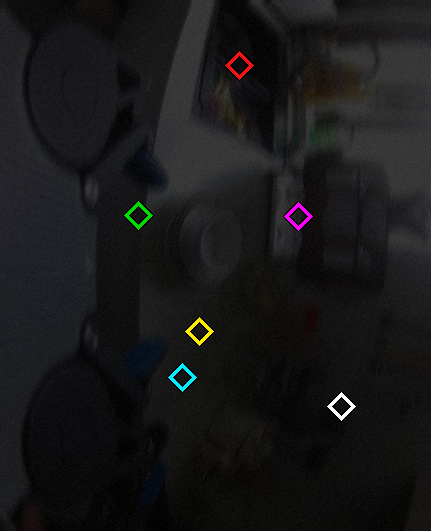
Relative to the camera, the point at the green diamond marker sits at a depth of eighteen inches.
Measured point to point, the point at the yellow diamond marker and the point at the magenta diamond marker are eighteen inches apart.
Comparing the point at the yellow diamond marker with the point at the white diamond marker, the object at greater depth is the point at the white diamond marker.
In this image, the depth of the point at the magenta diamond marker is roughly thirty inches.
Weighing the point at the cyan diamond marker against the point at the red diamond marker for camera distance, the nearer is the point at the cyan diamond marker.
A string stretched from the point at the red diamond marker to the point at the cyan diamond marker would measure forty-five inches.
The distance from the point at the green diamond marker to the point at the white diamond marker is thirty-seven inches.
